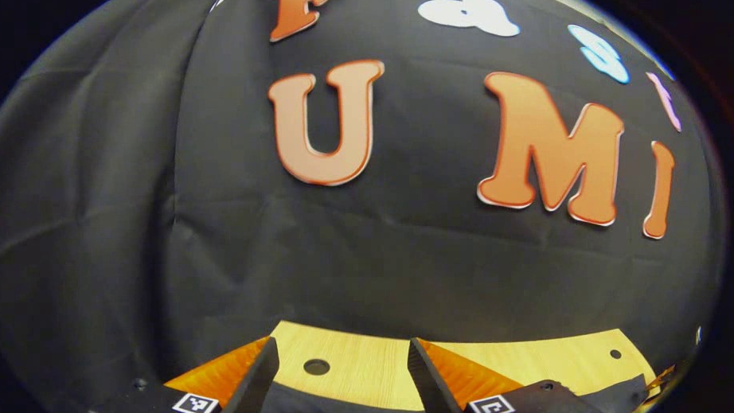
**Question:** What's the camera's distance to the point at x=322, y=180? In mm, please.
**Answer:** Around 470 mm.

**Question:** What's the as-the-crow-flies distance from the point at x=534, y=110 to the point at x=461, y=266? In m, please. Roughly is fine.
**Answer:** I get 0.37 m.

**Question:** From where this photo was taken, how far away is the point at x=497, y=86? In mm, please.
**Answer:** Estimated at 370 mm.

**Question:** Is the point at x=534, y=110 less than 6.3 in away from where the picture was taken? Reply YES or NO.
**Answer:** NO

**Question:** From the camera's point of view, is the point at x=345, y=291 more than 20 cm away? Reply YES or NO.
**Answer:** YES

